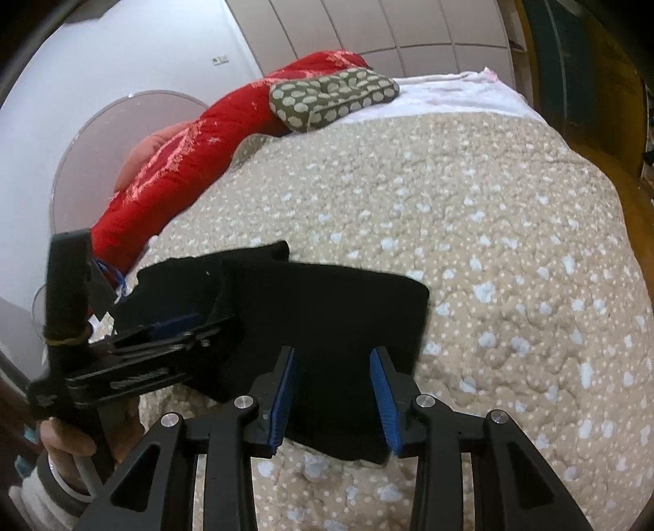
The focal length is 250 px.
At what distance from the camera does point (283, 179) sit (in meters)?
0.40

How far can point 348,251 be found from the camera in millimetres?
236

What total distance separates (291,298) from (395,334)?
0.257ft

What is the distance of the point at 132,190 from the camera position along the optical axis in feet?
1.98

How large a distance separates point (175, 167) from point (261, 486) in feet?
2.22

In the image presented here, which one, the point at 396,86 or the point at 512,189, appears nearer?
the point at 512,189

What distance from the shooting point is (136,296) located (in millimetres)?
287

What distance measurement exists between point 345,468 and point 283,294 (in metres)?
0.13

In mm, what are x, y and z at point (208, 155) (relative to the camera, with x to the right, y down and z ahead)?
(-309, -349, 533)

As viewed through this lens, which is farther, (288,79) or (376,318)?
(288,79)

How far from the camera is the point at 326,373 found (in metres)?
0.14

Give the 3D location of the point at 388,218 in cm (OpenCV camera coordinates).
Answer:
(6.3, -7.3, 24.9)

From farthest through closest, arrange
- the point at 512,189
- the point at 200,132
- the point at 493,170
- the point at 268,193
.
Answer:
the point at 200,132, the point at 268,193, the point at 493,170, the point at 512,189

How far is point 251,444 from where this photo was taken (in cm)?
6.3

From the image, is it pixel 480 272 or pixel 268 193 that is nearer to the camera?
pixel 480 272

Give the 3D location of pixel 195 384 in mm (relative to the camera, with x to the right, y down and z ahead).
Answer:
(-109, 77, 176)

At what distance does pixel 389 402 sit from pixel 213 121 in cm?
79.9

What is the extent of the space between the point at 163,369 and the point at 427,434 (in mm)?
138

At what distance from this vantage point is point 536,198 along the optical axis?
0.19 m

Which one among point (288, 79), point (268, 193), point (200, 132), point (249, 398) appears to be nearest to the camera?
point (249, 398)

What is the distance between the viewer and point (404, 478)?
10.7 centimetres

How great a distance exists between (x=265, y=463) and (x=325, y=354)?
0.291 ft

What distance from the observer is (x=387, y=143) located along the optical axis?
1.221 ft
